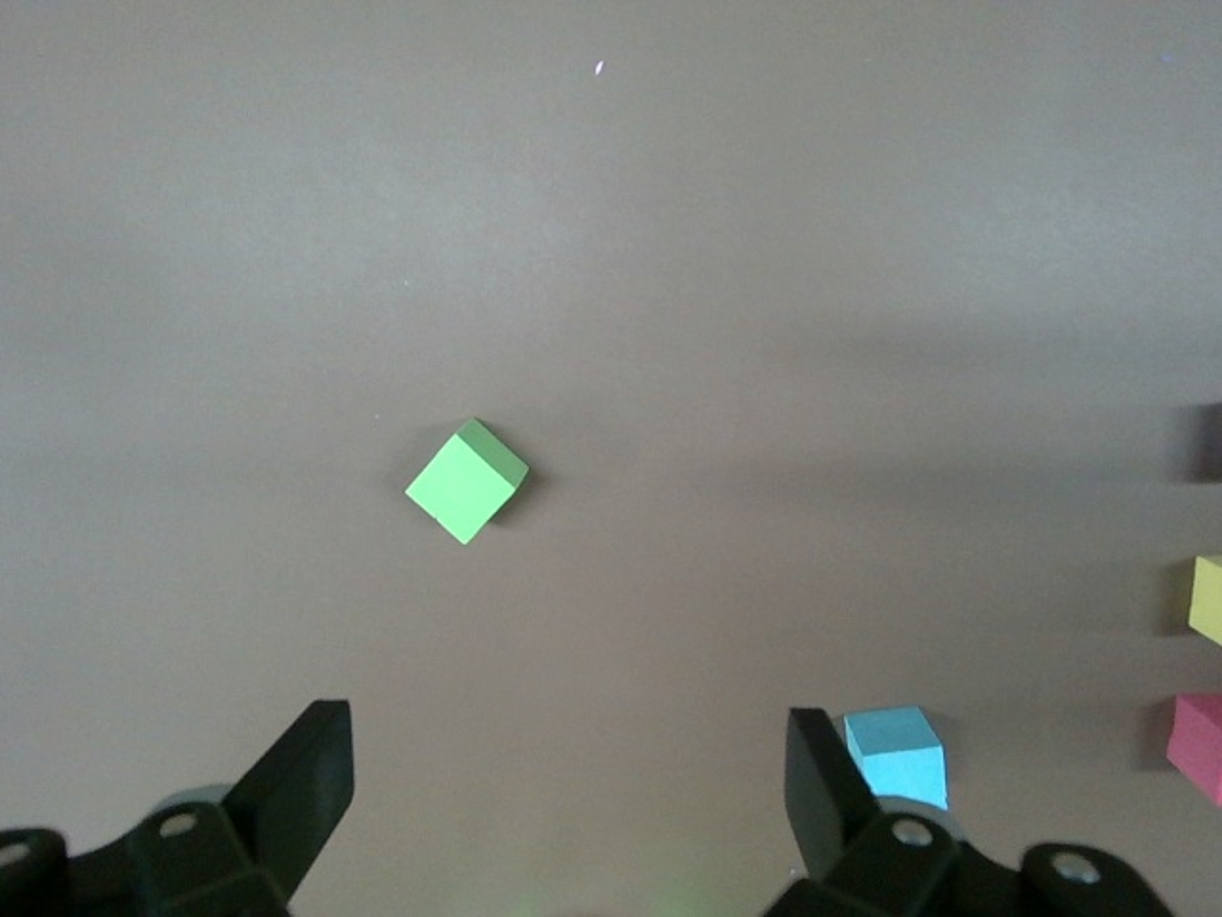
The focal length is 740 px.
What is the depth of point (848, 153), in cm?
51.9
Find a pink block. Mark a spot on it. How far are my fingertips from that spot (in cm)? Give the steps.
Where the fingertips would meet: at (570, 746), depth ~ 16.4 cm
Pink block: at (1194, 749), depth ~ 58.7 cm
Ahead = object depth - fingertip depth = 58.7 - 16.4 = 42.3 cm
Right of the fingertips ~ 47.2 cm
Down from the fingertips ~ 16.4 cm
Straight-line distance = sqrt(ahead**2 + right**2 + down**2) = sqrt(42.3**2 + 47.2**2 + 16.4**2) = 65.5 cm
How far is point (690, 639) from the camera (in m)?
0.619
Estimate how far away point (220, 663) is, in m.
0.654
